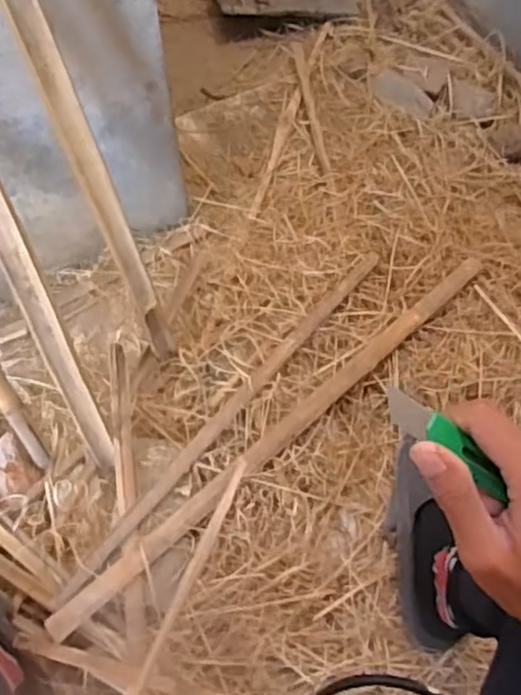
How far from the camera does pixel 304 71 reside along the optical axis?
4.150ft

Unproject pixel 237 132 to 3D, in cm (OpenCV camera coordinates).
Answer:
(-4.2, -38.8, 122.3)

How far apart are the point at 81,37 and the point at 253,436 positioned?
1.775 ft

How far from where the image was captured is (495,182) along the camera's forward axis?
118.4cm

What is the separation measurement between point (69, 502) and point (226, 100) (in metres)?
0.760

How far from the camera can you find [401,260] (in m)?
1.078

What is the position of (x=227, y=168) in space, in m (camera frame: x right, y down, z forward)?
(-0.058, -0.314, 1.190)

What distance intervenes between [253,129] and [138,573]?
0.773 metres

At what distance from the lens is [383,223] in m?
1.110

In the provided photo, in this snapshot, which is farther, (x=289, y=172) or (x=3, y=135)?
(x=289, y=172)

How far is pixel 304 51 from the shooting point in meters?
1.287

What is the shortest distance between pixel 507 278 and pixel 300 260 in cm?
32.8

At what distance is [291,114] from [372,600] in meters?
0.823

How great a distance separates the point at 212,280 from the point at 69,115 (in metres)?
0.419

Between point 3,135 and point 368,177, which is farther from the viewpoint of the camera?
point 368,177

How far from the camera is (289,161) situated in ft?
3.899

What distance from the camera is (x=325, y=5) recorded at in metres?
1.337

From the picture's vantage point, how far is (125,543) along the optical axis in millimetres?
877

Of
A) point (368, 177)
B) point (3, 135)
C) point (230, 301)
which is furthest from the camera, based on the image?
point (368, 177)

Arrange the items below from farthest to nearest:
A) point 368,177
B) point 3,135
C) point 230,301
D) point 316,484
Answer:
point 368,177 → point 230,301 → point 316,484 → point 3,135

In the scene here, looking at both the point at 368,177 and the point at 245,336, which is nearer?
the point at 245,336

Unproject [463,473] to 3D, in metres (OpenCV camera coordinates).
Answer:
(0.103, 0.064, 0.355)

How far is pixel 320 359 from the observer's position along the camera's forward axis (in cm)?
100.1
